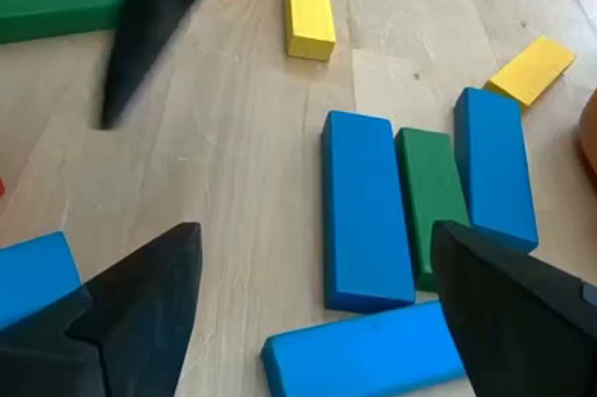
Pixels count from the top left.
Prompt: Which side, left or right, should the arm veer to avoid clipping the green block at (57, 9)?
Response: right

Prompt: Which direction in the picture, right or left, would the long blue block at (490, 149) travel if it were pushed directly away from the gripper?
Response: right

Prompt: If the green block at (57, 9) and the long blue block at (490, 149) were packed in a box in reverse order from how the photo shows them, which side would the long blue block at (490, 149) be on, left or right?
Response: left

